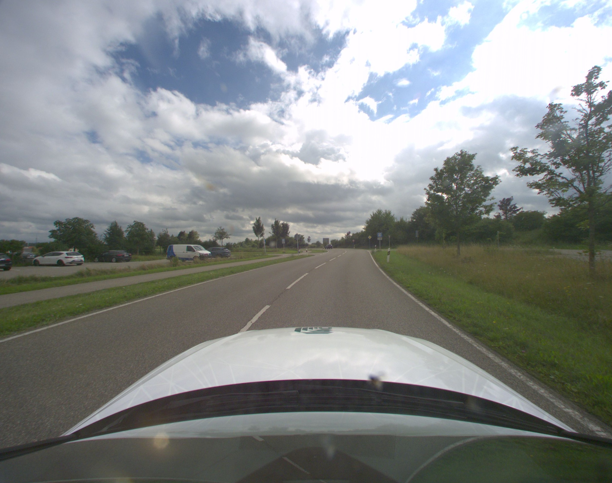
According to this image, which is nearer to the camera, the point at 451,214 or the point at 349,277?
the point at 349,277

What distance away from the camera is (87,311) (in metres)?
5.16

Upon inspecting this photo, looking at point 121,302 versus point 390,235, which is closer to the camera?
point 121,302

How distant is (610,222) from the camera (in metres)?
24.6

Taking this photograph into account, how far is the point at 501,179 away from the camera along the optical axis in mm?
13978

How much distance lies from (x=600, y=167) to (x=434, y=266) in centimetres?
736

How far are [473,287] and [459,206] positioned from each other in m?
10.1

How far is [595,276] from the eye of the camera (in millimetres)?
7254

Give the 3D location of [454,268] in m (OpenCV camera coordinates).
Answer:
(6.82, 1.34, 10.81)

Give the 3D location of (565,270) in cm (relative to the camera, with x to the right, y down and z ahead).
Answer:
(872, 101, 782)

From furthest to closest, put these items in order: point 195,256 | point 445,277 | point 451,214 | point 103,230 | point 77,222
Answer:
point 103,230
point 77,222
point 195,256
point 451,214
point 445,277

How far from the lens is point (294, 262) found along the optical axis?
1819 cm

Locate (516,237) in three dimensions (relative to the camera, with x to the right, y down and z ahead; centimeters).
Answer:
(3105, -43, 3438)

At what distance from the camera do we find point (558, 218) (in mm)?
27373

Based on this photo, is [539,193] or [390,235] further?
[390,235]

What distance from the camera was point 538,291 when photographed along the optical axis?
618 centimetres

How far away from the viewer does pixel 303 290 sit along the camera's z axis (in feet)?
23.7

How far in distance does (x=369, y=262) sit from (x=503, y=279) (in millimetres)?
8943

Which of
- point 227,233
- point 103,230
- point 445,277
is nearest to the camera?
point 445,277

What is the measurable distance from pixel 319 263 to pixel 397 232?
37.5 m

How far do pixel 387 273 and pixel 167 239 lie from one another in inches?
1783

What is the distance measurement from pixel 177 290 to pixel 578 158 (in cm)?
1358

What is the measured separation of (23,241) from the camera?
75.0ft
